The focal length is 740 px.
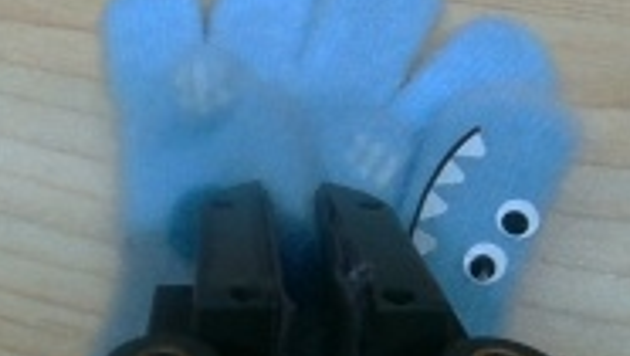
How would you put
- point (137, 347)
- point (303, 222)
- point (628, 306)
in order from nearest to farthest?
1. point (137, 347)
2. point (303, 222)
3. point (628, 306)

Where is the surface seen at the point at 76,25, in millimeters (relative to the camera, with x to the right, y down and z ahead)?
(-46, -29, 138)

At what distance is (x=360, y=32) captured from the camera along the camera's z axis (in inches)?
4.58

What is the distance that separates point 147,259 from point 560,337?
0.210 feet

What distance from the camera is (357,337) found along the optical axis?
74mm

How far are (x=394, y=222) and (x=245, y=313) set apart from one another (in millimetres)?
25

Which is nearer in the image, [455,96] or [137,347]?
[137,347]

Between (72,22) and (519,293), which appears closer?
(519,293)

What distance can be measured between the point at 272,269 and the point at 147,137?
0.035 m

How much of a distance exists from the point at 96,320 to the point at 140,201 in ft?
0.080

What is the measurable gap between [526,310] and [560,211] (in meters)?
0.022

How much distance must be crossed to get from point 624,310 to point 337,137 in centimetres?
5.4

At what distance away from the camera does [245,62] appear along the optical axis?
0.111m

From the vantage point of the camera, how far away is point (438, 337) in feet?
0.241

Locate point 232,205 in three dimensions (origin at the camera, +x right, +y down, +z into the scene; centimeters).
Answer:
(-1.1, 0.3, 9.3)

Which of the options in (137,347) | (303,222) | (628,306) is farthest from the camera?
(628,306)

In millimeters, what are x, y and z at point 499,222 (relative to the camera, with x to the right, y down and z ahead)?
(24, 6, 102)

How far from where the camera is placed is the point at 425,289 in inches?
3.01

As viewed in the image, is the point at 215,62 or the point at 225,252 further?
the point at 215,62

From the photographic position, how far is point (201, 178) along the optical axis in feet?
0.327

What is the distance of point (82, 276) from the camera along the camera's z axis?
116 mm

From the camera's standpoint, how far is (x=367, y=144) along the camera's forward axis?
0.104 metres

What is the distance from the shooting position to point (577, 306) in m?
0.120
